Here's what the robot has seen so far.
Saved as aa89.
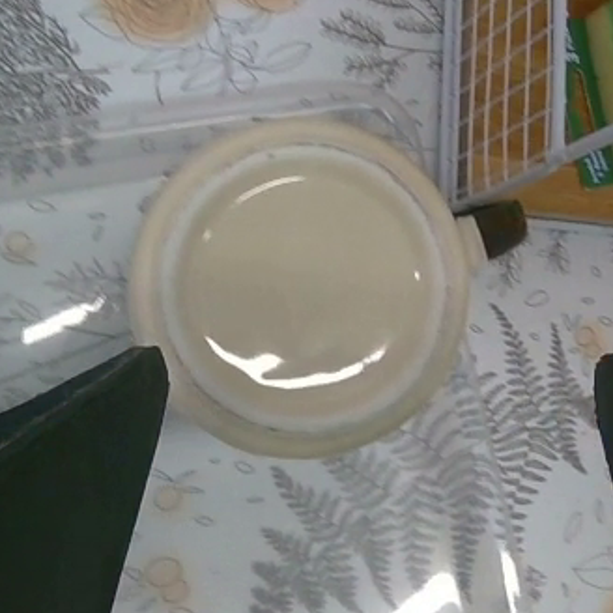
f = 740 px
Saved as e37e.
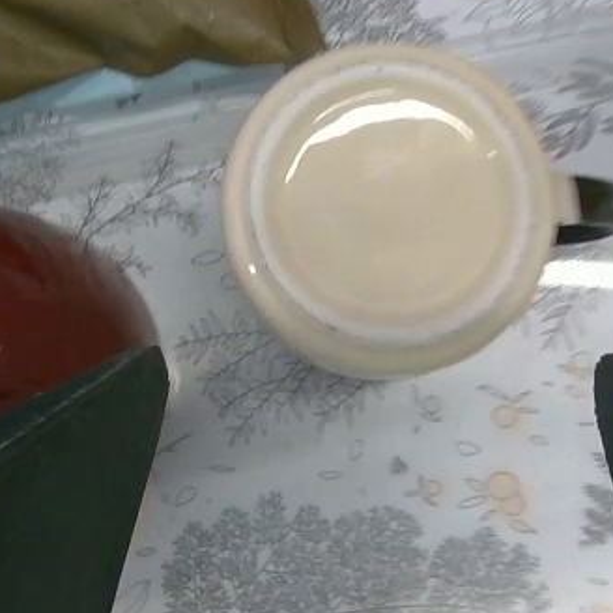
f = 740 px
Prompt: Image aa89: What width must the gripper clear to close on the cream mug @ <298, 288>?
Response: That'd be about 8.0 centimeters.

